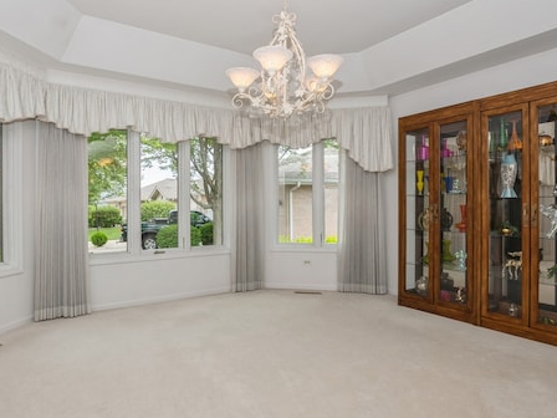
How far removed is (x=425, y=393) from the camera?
251 cm

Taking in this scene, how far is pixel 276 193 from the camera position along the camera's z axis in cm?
569

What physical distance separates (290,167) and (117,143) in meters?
2.38

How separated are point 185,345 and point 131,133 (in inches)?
105

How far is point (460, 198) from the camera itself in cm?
426

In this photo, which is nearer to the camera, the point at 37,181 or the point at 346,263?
the point at 37,181

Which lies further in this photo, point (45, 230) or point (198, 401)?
point (45, 230)

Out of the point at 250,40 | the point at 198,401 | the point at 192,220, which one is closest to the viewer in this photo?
the point at 198,401

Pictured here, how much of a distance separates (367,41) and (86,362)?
13.4 ft

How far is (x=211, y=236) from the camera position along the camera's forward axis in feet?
17.6

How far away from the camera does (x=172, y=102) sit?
4.75 m

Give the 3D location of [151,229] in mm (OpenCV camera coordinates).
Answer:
(-1615, 260, 4846)

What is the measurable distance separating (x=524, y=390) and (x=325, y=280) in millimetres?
3072

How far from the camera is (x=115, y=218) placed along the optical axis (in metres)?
4.55

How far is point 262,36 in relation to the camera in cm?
410

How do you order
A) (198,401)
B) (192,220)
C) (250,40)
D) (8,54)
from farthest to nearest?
(192,220), (250,40), (8,54), (198,401)

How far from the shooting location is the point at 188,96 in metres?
4.89

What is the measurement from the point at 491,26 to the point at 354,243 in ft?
9.18

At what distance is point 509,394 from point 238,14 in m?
3.60

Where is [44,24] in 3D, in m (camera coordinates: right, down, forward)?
(-2.04, -1.61, 3.29)

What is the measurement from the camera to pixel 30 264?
12.6ft

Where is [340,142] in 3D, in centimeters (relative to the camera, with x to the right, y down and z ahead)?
(79, -87, 529)

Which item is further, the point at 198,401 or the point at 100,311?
the point at 100,311
